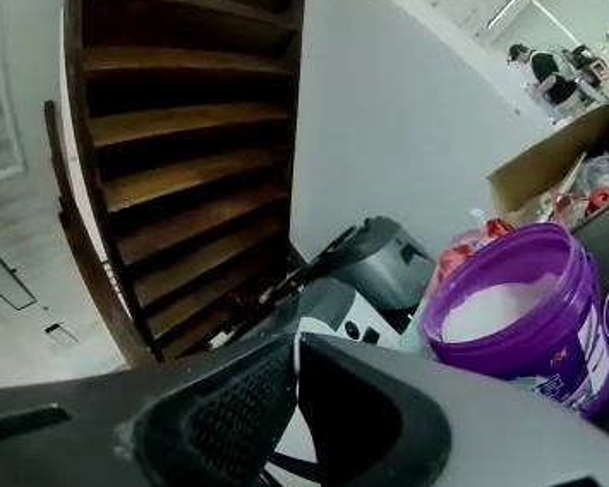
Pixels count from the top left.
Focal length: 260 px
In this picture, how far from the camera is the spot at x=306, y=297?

approximately 68.3 centimetres

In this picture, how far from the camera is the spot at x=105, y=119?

approximately 81.2 centimetres

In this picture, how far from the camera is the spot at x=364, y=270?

approximately 113.8 centimetres

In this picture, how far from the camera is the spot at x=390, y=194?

approximately 149.0 centimetres

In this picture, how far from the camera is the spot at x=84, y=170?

approximately 76.5 centimetres

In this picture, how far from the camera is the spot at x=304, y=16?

approximately 125.4 centimetres

